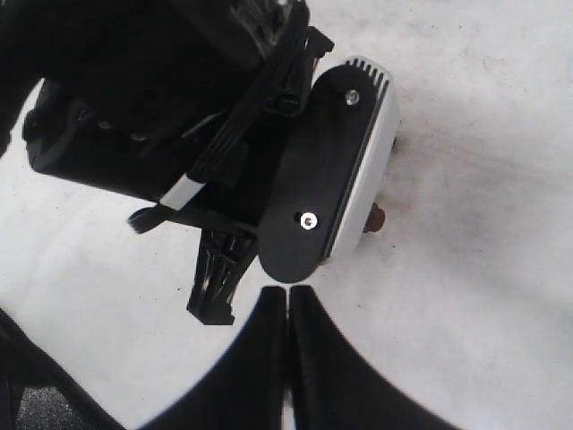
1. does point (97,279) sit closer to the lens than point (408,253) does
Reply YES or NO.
NO
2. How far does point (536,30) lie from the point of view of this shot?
0.276 meters
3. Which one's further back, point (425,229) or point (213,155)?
Point (425,229)
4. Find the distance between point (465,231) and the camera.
0.272 meters
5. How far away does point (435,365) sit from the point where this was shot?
0.266 meters
